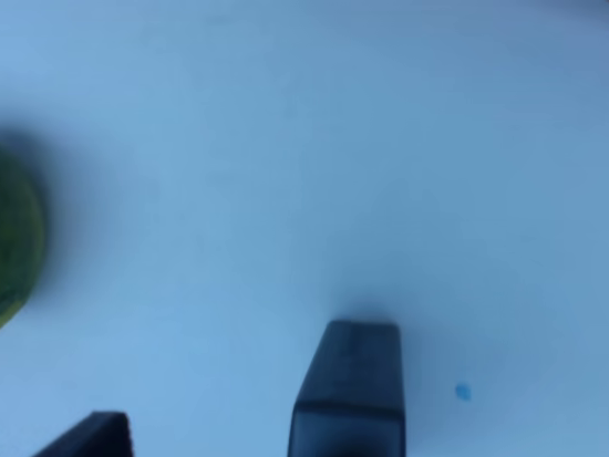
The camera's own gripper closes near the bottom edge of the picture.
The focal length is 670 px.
| sensor-to-green oval fruit distance (centimeters) | 26.5 |
| lateral gap from the jaws to the green oval fruit (centimeters; positive means right) | -13.3 |
